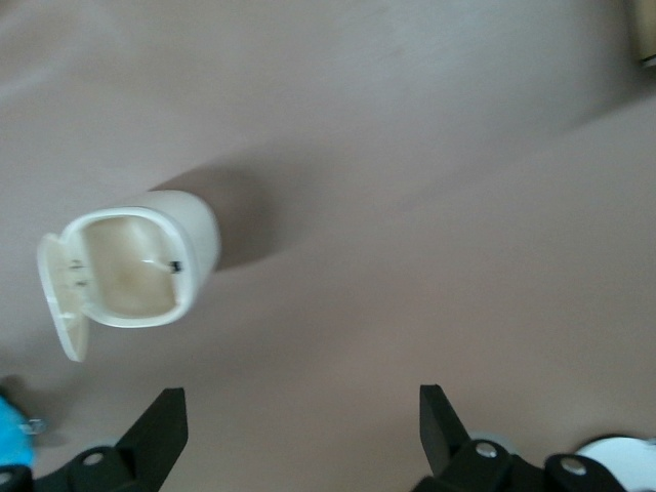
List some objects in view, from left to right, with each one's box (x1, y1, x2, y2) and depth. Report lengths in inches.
1. white round lid: [37, 234, 89, 362]; 15.2 in
2. white plastic container: [38, 191, 220, 362]; 19.3 in

